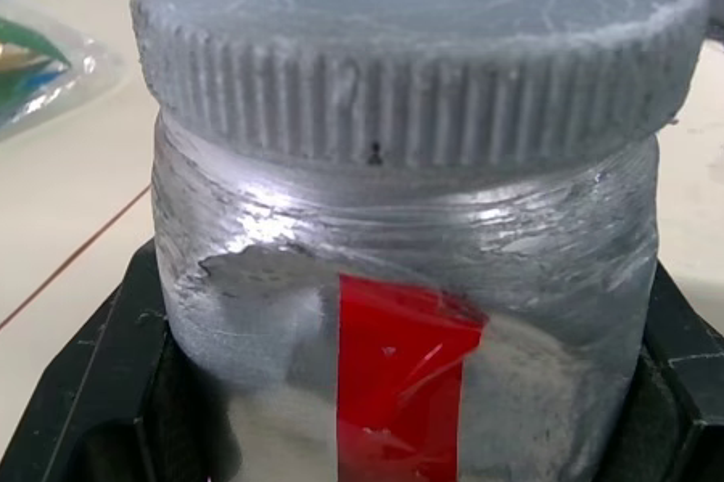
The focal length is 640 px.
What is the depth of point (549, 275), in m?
0.06
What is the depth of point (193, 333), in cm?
6.2
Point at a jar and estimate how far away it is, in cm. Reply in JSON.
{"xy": [386, 365], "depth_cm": 5.5}
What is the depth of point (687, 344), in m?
0.06
